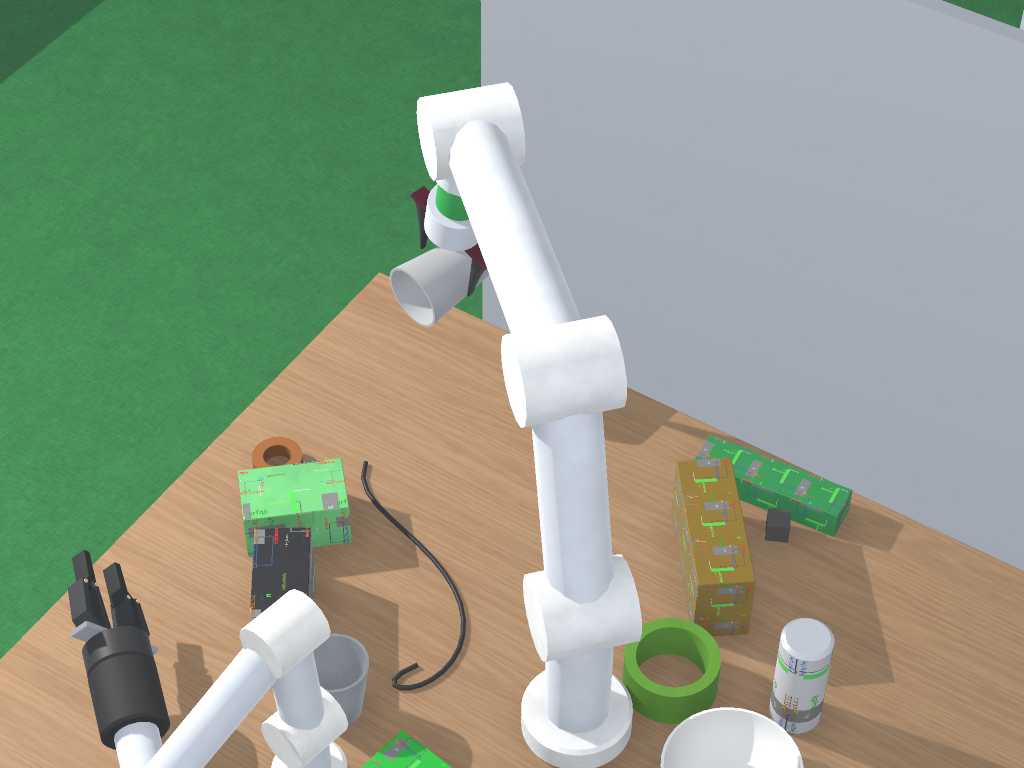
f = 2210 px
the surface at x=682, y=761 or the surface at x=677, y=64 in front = The surface at x=682, y=761
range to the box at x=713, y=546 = 2.32 m
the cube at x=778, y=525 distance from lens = 2.42 m
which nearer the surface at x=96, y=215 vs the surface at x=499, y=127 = The surface at x=499, y=127
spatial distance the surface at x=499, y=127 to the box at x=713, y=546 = 0.49 m
